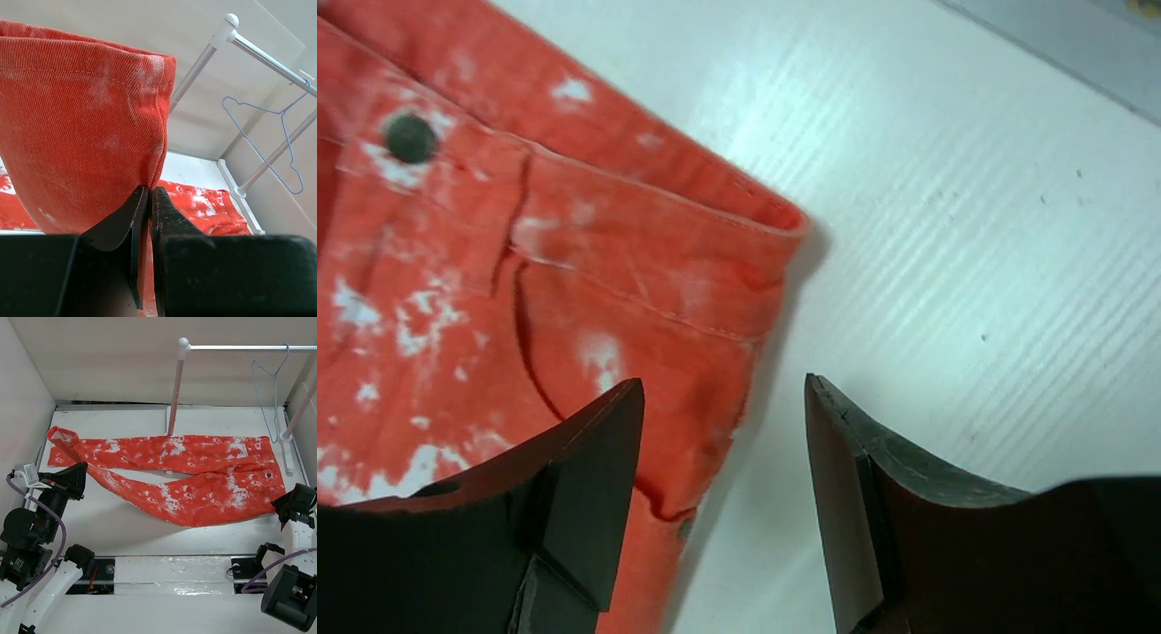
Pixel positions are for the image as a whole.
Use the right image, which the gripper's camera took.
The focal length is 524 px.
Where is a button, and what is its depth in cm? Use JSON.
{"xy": [411, 136], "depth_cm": 20.2}
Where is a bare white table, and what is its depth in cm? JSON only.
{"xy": [950, 238], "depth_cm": 16.6}
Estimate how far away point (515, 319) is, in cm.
20.0
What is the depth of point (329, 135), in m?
0.208
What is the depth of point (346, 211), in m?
0.208
